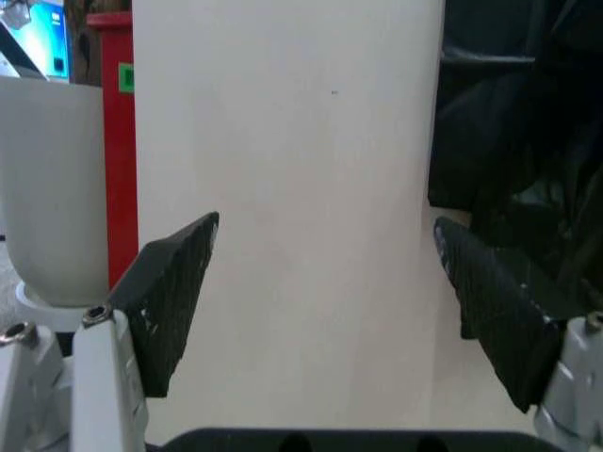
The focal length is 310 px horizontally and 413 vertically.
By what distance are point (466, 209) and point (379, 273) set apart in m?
0.12

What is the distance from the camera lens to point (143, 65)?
1.340 feet

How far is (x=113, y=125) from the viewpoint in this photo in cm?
58.9

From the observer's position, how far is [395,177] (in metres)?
0.39

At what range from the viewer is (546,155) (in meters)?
0.32

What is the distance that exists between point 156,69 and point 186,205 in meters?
0.14

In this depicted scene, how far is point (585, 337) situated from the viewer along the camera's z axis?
7.0 cm

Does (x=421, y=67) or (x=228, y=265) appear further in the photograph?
(x=228, y=265)

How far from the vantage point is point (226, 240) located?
42.9cm

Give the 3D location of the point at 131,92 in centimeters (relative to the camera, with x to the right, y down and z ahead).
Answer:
(-31.4, -19.0, 56.7)

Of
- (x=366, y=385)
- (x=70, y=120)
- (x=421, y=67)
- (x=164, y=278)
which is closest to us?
(x=164, y=278)

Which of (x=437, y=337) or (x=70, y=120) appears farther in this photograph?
(x=70, y=120)

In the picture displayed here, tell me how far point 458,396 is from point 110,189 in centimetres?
67.3

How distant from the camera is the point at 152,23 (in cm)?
39.8

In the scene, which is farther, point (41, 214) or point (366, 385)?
point (41, 214)

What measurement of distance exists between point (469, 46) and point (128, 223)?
0.62 m

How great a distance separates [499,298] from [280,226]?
337 mm

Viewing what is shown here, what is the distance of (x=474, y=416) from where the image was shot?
414 millimetres

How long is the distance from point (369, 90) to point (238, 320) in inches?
11.65

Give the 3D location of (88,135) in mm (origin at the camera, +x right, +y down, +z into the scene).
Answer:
(-450, -148, 644)

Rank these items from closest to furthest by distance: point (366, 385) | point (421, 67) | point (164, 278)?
point (164, 278)
point (421, 67)
point (366, 385)

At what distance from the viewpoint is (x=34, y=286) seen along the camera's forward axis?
2.333ft

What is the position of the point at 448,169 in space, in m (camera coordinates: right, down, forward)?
(0.173, -0.050, 0.352)
